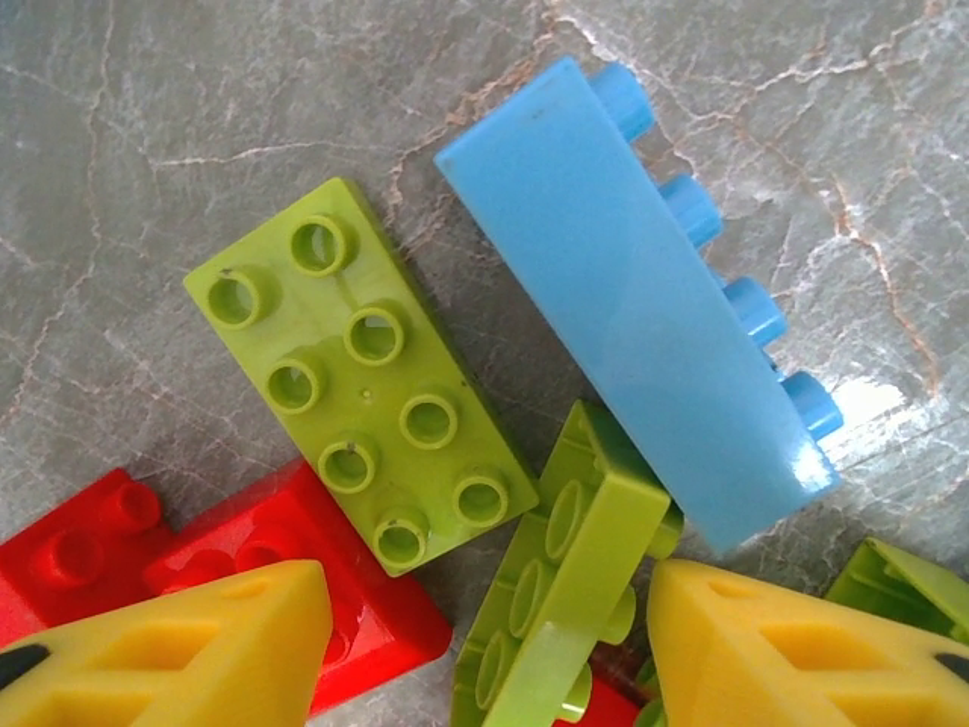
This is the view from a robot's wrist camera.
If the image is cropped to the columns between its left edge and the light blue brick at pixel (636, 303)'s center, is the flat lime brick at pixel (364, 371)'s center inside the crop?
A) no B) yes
B
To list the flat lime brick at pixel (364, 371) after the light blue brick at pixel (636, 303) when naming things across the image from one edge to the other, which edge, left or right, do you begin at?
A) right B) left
A
